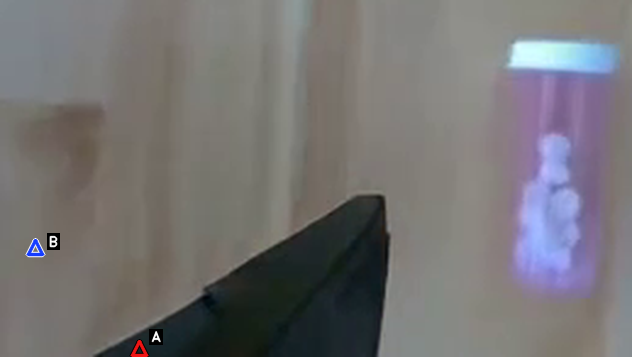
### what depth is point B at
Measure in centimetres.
~20.9 cm

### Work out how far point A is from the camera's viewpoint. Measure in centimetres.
~7.1 cm

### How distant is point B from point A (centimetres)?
~14.7 cm

